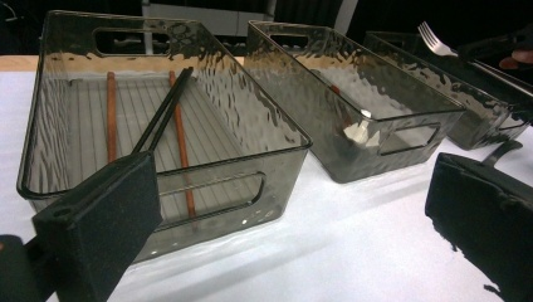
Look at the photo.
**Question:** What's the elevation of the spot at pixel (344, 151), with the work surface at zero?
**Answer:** 36 millimeters

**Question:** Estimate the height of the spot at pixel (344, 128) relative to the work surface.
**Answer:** 55 millimeters

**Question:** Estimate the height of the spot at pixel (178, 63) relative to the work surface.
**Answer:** 22 millimeters

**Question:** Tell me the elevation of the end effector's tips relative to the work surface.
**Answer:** 105 millimeters

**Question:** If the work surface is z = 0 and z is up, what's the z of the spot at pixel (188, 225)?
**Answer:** 27 millimeters

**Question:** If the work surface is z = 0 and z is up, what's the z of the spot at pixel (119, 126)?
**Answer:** 0 millimeters

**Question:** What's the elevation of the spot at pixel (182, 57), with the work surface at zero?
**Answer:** 31 millimeters

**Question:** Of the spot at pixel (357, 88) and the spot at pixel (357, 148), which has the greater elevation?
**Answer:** The spot at pixel (357, 148)

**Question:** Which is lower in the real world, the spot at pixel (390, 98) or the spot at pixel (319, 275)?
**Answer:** The spot at pixel (319, 275)

